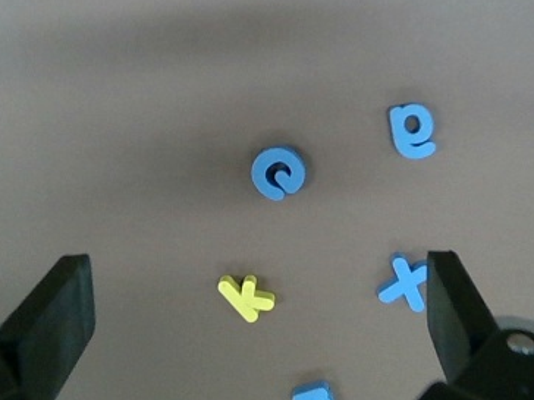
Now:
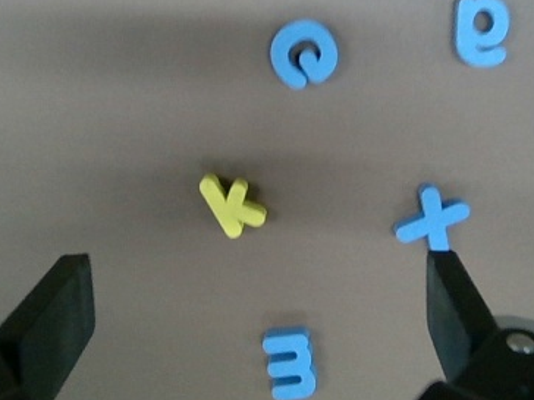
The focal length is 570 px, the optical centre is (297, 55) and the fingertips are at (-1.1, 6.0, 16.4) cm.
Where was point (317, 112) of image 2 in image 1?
[298, 213]
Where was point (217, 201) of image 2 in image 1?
[234, 296]
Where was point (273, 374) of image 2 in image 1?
out of view
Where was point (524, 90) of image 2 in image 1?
[456, 168]
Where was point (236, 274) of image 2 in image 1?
[260, 349]
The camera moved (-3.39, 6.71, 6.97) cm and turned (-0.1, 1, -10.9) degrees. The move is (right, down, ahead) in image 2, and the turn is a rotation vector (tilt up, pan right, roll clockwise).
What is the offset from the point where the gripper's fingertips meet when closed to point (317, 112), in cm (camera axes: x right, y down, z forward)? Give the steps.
Same point in image 1: (298, 213)
Lens distortion: small
With the camera's turn undone = (298, 213) rotated by (0.1, -1, 10.9) degrees = (258, 208)
Disparity in y = 208 - 112 = 96 px
Pixels from centre = 208 - 55 = 153 px
Depth = (focal length * move down - pixels from centre * move ahead) / disparity = (570 * 6.71 - 153 * 6.97) / 96 = (3824.7 - 1066.41) / 96 = 2758.29 / 96 = 28.7 cm
Right of the camera = (x - centre x) * depth / focal length = (317 - 297) * 28.7 / 570 = 1.0 cm
Down from the camera = (y - centre y) * depth / focal length = (112 - 55) * 28.7 / 570 = 2.9 cm
Offset = (right, down, depth) - fingertips = (1.0, 2.9, 28.7) - (-1.1, 6.0, 16.4) = (2.1, -3.1, 12.3) cm
If I closed now, would that point be between the fingertips? no
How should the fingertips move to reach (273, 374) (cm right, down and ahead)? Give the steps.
Same point in image 1: out of view, so can't triangulate
Estimated depth ~ 29.3 cm
Right of the camera ~ -1.3 cm
Down from the camera ~ 16.6 cm
Offset = (right, down, depth) - fingertips = (-1.3, 16.6, 29.3) - (-1.1, 6.0, 16.4) = (-0.2, 10.6, 12.9) cm
If I closed now, would that point be between the fingertips? no
